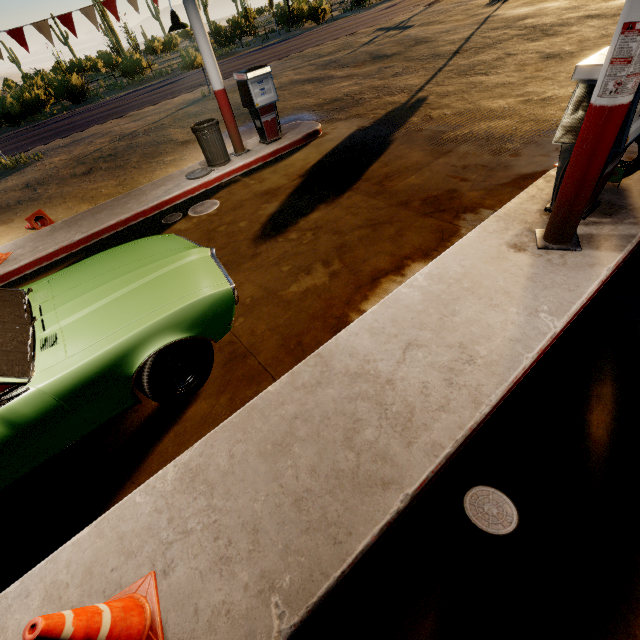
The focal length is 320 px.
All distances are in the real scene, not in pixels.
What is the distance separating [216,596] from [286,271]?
3.55 m

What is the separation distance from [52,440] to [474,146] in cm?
789

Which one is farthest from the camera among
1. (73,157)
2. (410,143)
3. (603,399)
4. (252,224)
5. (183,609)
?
(73,157)

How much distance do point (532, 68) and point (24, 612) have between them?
14.2 metres

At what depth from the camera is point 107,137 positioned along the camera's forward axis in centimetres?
1230

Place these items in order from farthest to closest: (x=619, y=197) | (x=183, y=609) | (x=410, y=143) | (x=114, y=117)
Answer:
(x=114, y=117)
(x=410, y=143)
(x=619, y=197)
(x=183, y=609)

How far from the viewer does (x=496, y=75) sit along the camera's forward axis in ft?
30.9

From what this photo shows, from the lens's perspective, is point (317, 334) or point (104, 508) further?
point (317, 334)

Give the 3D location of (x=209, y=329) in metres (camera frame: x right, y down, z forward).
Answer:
(-1.07, 0.09, 3.10)

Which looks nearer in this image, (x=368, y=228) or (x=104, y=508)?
(x=104, y=508)

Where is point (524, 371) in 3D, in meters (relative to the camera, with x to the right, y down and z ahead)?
(1.71, 0.43, 2.68)

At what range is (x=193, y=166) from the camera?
8172mm

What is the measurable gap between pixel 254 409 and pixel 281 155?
7.27 metres

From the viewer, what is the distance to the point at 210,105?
12992mm

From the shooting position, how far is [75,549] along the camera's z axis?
2311 mm

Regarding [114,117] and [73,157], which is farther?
[114,117]

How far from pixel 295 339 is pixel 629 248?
370cm

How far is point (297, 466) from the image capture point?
2434 millimetres

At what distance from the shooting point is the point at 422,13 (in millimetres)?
20125

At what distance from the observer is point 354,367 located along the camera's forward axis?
2.97 meters

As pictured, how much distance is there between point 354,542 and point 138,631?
1.34 meters

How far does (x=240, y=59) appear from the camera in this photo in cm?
2116

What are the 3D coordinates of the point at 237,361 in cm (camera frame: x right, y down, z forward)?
(-92, 46, 355)
